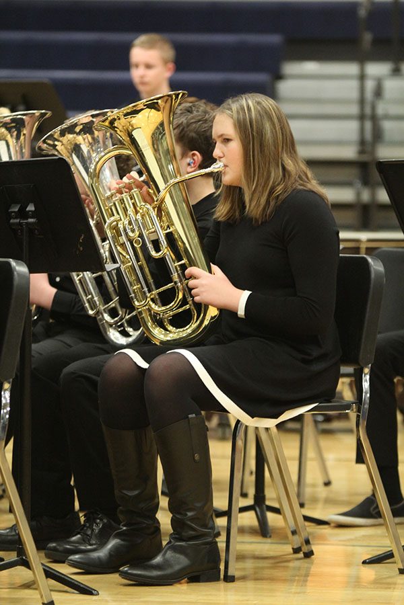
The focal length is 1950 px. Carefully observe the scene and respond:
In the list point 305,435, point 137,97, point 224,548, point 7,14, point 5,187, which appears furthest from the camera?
point 7,14

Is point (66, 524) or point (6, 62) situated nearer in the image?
point (66, 524)

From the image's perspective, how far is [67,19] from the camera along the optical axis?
16.9 meters

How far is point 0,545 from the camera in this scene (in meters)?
5.68

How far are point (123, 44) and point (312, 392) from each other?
10809 millimetres

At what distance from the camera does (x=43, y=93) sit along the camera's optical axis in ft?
29.2

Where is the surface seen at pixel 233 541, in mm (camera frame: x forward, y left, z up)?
(5059, -83, -621)

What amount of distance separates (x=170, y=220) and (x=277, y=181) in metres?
0.30

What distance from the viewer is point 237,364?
4.98 meters

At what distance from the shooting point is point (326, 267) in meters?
5.00

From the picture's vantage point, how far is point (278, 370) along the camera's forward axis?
5.03 m

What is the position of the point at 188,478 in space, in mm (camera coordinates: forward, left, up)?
(4910, 35, -445)

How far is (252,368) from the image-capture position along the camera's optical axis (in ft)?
16.4

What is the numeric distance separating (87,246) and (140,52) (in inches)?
223

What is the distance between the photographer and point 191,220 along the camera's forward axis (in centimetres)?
518

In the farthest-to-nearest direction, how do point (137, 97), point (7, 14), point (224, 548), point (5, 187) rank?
point (7, 14), point (137, 97), point (224, 548), point (5, 187)

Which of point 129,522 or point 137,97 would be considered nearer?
point 129,522

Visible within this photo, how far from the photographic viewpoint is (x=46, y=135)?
5.64 m

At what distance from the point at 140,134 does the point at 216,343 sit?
671mm

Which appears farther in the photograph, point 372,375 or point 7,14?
point 7,14

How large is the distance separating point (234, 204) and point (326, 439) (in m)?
4.19

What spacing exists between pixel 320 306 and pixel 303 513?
1844 mm

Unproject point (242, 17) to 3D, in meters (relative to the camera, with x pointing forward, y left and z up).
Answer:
(16.55, -0.35, 2.42)
